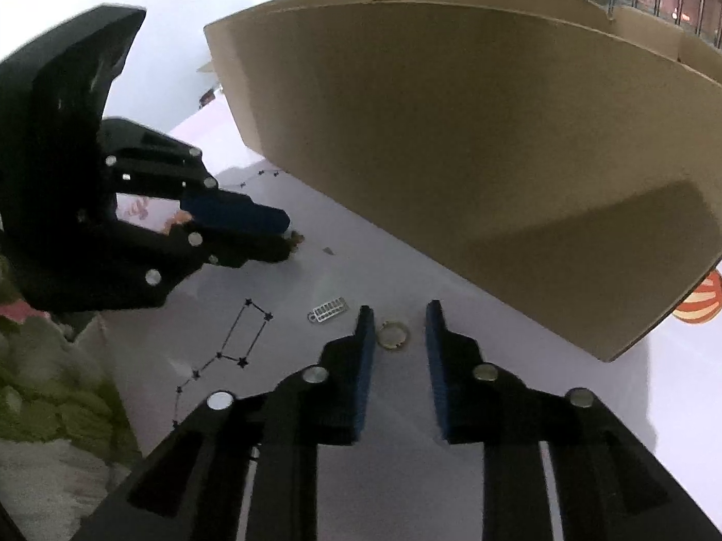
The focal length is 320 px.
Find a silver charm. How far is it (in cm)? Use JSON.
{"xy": [329, 309], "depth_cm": 13.7}
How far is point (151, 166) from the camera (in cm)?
12.7
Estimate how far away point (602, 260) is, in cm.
7.9
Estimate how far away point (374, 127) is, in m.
0.11
